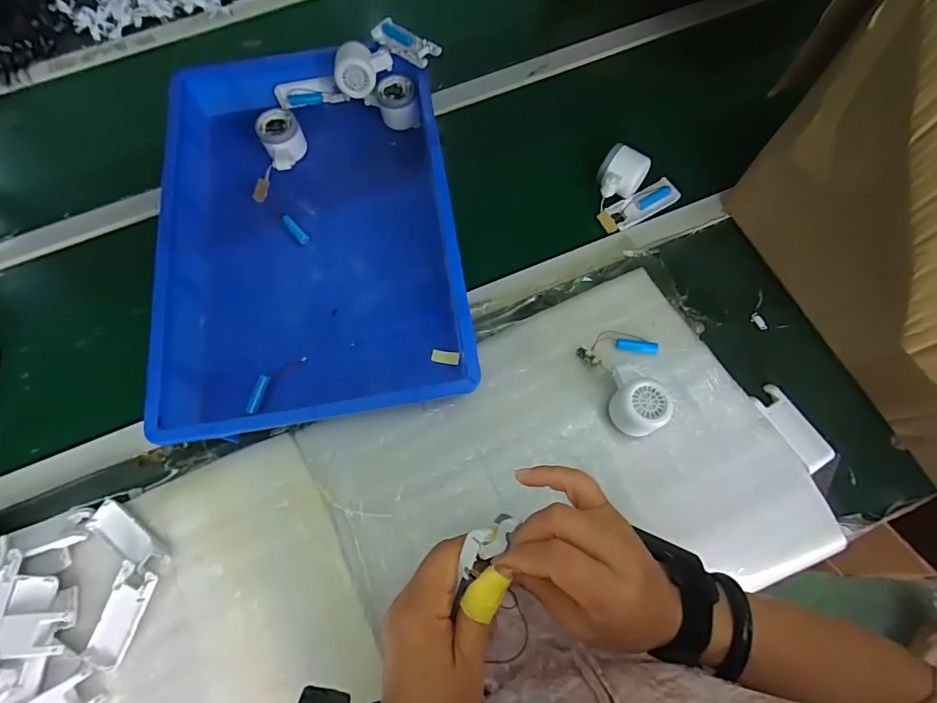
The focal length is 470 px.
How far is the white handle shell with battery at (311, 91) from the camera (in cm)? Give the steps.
Edges: (276, 97), (339, 89)
True size ≈ 9.8 cm
Size in the image = √((339 − 276)² + (97 − 89)²) = 64 px
Depth = focal length × true size / size in the image = 470 × 9.8 / 64 = 72.0 cm
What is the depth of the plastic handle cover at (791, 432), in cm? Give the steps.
Edges: (763, 387), (825, 465)
True size ≈ 11.6 cm
Size in the image = √((825 − 763)² + (465 − 387)²) = 100 px
Depth = focal length × true size / size in the image = 470 × 11.6 / 100 = 54.5 cm
